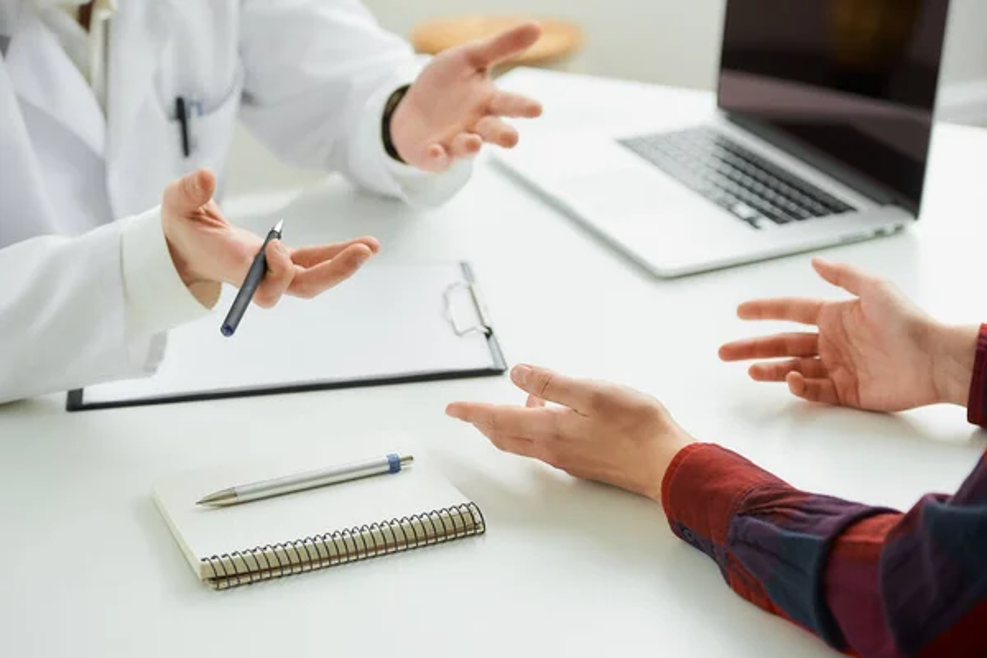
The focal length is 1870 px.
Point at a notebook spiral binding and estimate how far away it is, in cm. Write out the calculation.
Pixel: (344, 546)
Endpoints: (206, 573), (482, 517)
Apparent size = √((482 − 206)² + (573 − 517)²) = 282 px
Physical size ≈ 16.2 cm
Depth = focal length × physical size ÷ apparent size = 1870 × 16.2 ÷ 282 = 107.4 cm
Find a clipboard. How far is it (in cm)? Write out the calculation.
Pixel: (362, 333)
Endpoints: (69, 392), (487, 313)
Apparent size = √((487 − 69)² + (392 − 313)²) = 425 px
Physical size ≈ 29.4 cm
Depth = focal length × physical size ÷ apparent size = 1870 × 29.4 ÷ 425 = 129.4 cm
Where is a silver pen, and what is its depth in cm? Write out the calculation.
Pixel: (306, 481)
Endpoints: (196, 502), (413, 459)
Apparent size = √((413 − 196)² + (502 − 459)²) = 221 px
Physical size ≈ 13.3 cm
Depth = focal length × physical size ÷ apparent size = 1870 × 13.3 ÷ 221 = 112.5 cm
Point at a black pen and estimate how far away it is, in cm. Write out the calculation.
Pixel: (250, 283)
Endpoints: (226, 334), (280, 221)
Apparent size = √((280 − 226)² + (334 − 221)²) = 125 px
Physical size ≈ 7.8 cm
Depth = focal length × physical size ÷ apparent size = 1870 × 7.8 ÷ 125 = 116.7 cm
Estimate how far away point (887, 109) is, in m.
1.484
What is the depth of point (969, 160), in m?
1.658
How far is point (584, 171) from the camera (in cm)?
159.7
